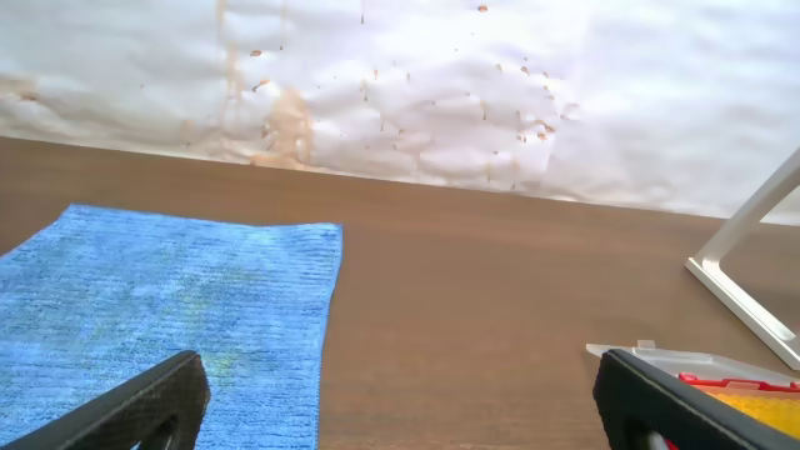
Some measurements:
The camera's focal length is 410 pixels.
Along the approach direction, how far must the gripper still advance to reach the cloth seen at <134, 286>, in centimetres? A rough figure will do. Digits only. 20
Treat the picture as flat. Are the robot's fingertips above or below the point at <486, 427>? above
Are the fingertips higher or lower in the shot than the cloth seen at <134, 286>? lower
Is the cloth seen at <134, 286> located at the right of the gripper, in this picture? no
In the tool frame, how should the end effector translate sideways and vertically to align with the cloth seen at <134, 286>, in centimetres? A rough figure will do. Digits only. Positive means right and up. (-24, -13)
